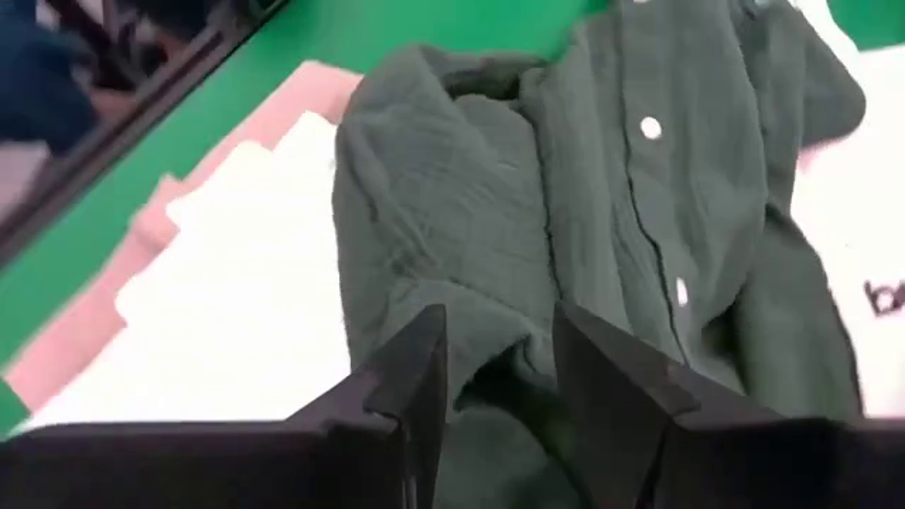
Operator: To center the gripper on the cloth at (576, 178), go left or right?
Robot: Right
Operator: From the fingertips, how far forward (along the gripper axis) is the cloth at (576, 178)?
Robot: 11.2 cm
